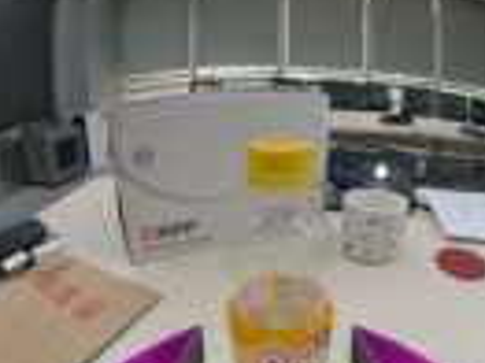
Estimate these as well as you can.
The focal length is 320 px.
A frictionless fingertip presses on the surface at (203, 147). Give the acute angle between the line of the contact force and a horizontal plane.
1 degree
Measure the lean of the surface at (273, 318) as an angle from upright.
1 degree
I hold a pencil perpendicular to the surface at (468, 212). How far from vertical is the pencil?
3 degrees
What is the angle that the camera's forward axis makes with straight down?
72 degrees
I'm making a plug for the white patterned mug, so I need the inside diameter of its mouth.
88 millimetres
